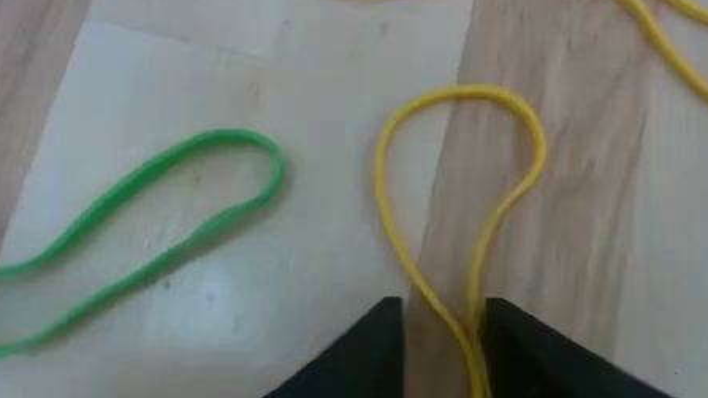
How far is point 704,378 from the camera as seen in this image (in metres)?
0.100

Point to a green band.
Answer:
(97, 240)

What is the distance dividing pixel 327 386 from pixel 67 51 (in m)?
0.095

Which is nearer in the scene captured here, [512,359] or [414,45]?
[512,359]

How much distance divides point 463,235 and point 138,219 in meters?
0.068

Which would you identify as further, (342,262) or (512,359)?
(342,262)

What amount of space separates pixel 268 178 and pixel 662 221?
0.086 m

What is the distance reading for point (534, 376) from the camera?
0.074 metres

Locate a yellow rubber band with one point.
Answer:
(463,181)

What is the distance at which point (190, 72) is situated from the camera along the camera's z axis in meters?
0.116

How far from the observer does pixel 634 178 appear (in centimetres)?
10.9

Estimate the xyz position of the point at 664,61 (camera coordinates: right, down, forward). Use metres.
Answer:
(0.072, -0.032, 0.114)

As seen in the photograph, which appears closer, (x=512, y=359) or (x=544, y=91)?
(x=512, y=359)

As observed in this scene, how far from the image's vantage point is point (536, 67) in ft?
0.376

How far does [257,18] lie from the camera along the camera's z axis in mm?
118

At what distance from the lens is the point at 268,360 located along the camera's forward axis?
0.103 metres

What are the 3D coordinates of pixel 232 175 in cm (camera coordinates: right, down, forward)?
(-2.5, -0.5, 11.1)

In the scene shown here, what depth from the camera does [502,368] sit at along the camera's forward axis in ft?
0.287

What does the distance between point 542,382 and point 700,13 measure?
0.099 metres
